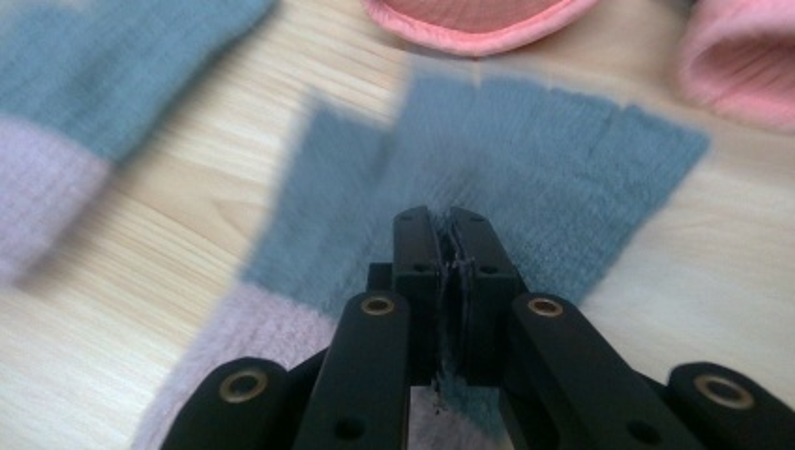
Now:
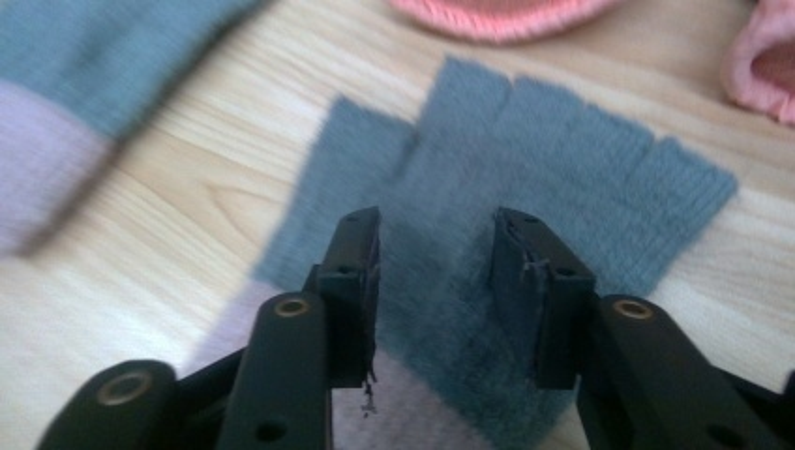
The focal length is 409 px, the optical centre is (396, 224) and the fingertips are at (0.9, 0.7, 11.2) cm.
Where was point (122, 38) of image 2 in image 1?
[119, 67]
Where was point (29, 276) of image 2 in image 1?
[30, 304]
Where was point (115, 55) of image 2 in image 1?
[114, 84]
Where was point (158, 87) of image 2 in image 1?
[158, 112]
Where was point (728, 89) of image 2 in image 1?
[675, 88]
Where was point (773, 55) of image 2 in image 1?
[708, 57]
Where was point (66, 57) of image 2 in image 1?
[64, 86]
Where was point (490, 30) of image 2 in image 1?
[469, 44]
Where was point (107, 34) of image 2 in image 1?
[103, 63]
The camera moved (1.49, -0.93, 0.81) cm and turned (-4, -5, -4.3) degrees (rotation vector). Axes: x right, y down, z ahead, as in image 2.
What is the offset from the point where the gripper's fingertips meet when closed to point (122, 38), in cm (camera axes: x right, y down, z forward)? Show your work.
In image 1: (119, 67)
Lens distortion: small
Corrected for the turn = (119, 67) rotated by (4, 5, 4.3) degrees = (174, 24)
Shift in x = 174 - 122 = 52 px
Pixels from centre = 174 - 396 = -222 px
Depth = (focal length × move right - pixels from centre × move ahead) / shift = (409 × 1.49 - (-222) × 0.81) / 52 = (609.41 - (-179.82)) / 52 = 789.23 / 52 = 15.2 cm
Right of the camera = (x - centre x) × depth / focal length = (122 - 396) × 15.2 / 409 = -10.2 cm
Down from the camera = (y - centre y) × depth / focal length = (38 - 224) × 15.2 / 409 = -6.9 cm
Offset = (right, down, depth) - fingertips = (-10.2, -6.9, 15.2) - (0.9, 0.7, 11.2) = (-11.1, -7.6, 4.0) cm
Is that point where the fingertips would close? no
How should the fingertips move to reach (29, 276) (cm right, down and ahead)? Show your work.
In image 1: (30, 304)
Lens distortion: small
Corrected for the turn = (30, 304) rotated by (4, 5, 4.3) degrees = (89, 246)
Shift in x = 89 - 29 = 60 px
Pixels from centre = 89 - 396 = -307 px
Depth = (focal length × move right - pixels from centre × move ahead) / shift = (409 × 1.49 - (-307) × 0.81) / 60 = (609.41 - (-248.67)) / 60 = 858.08 / 60 = 14.3 cm
Right of the camera ≈ -13.0 cm
Down from the camera ≈ 1.8 cm
Offset = (right, down, depth) - fingertips = (-13.0, 1.8, 14.3) - (0.9, 0.7, 11.2) = (-13.9, 1.1, 3.1) cm
Is that point where the fingertips would close? no
